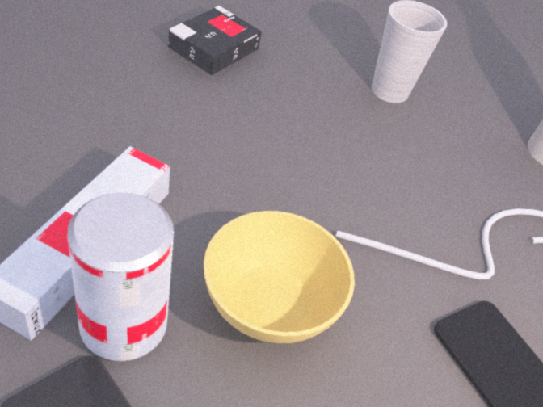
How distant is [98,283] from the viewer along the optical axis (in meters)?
0.39

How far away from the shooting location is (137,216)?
1.319 feet

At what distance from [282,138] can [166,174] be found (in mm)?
158

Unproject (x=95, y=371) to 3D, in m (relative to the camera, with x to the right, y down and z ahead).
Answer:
(-0.127, 0.121, 0.446)

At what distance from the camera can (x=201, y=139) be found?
2.103ft

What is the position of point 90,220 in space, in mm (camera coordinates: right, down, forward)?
(-115, 11, 394)

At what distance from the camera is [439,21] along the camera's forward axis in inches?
27.23

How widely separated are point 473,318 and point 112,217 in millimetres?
323

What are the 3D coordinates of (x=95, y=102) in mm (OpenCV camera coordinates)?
(-186, -107, 653)

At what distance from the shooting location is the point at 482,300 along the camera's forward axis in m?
0.55

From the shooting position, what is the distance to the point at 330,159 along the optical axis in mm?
653

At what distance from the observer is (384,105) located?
73.3 cm

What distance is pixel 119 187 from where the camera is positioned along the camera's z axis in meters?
0.53

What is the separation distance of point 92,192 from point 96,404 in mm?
176

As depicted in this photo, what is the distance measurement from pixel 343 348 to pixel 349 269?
66mm

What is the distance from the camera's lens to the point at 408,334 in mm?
520
